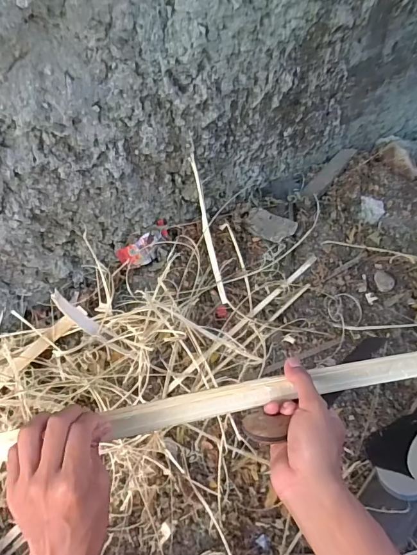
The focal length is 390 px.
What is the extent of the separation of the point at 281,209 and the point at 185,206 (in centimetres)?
22.8

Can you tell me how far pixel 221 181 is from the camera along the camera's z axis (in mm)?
856

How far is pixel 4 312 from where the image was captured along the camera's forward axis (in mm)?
763

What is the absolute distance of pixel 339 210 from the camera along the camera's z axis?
0.890 meters

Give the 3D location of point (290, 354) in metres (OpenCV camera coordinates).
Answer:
(0.165, 0.155, 0.792)

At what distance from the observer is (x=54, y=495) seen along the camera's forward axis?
308mm

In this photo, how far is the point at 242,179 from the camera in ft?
2.908

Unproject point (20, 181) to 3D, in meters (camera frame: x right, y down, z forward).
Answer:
(-0.290, -0.149, 0.603)

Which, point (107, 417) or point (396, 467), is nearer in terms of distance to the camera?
point (107, 417)

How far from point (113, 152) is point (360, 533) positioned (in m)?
0.602

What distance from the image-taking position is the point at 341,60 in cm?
81.2

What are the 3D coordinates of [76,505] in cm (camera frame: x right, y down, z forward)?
(-10.5, 18.1, 31.1)

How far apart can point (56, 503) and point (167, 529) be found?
443 mm

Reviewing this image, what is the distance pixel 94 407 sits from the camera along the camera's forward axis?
74.3 cm

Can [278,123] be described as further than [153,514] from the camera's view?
Yes

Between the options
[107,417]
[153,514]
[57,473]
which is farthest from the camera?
[153,514]

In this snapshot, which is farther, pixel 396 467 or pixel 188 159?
pixel 188 159

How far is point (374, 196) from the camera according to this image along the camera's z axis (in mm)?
942

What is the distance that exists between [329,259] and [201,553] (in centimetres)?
61.1

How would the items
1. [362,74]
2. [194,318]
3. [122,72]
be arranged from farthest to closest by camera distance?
[362,74], [194,318], [122,72]

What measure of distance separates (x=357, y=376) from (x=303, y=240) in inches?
18.66

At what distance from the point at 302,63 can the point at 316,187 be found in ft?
0.888

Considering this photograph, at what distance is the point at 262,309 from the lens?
822 mm
